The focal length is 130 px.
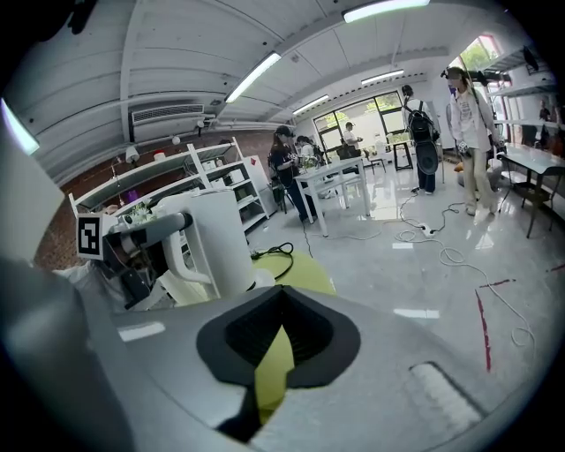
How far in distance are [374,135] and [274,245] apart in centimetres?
464.5

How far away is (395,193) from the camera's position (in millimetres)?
1845

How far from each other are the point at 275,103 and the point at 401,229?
418.0 centimetres

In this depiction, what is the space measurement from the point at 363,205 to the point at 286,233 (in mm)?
1315

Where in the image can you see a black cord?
[282,251]

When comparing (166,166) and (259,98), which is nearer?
(166,166)

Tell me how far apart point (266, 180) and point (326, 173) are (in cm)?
203.3

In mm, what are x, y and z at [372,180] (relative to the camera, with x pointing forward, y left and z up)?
(2841, -2148, 1015)

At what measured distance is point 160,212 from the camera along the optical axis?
0.509 feet

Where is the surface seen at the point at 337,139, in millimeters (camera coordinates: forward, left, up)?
(4093, -1888, 2900)

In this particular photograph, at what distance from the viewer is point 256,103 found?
2696 millimetres

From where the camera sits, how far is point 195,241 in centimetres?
21.2

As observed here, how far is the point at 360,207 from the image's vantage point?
1909 mm

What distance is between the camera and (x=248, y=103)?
2.575 metres

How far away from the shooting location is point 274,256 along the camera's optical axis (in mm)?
463

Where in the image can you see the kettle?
(215, 242)

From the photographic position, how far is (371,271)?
919 millimetres

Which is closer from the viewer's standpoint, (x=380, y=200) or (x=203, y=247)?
(x=203, y=247)

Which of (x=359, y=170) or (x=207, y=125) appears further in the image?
(x=207, y=125)
